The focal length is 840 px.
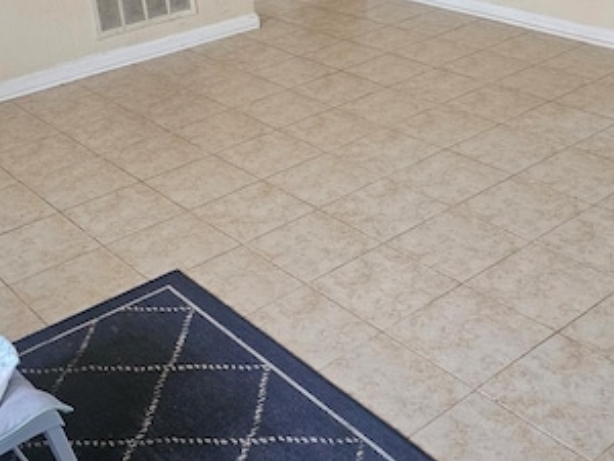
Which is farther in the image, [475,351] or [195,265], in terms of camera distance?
[195,265]

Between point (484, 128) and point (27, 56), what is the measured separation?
6.70 feet

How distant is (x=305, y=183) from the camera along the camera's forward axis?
286 cm

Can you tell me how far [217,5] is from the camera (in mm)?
4242

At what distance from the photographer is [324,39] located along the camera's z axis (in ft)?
13.7

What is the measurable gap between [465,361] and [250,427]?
54 cm

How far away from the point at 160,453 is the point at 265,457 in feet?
0.74

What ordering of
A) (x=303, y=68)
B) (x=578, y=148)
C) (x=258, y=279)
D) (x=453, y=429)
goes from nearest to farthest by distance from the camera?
(x=453, y=429) < (x=258, y=279) < (x=578, y=148) < (x=303, y=68)

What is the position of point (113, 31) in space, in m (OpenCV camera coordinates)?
(-0.92, -0.95, 3.94)

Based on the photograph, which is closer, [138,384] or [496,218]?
[138,384]

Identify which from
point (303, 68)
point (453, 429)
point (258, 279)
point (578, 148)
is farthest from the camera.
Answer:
point (303, 68)

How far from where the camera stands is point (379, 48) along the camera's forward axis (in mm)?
4030

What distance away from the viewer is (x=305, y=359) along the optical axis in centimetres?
208

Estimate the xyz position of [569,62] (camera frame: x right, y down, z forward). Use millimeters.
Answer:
(1167, -747, 3722)

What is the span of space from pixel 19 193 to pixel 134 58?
1.35 m

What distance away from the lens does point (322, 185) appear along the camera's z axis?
2839mm

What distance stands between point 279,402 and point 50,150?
1.71 metres

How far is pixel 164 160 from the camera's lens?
10.1 feet

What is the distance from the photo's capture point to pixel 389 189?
279 cm

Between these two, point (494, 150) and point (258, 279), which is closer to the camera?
point (258, 279)

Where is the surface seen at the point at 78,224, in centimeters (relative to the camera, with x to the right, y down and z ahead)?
(-73, -2, 271)

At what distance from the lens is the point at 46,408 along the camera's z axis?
1.58 metres

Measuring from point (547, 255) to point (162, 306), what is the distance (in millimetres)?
1084
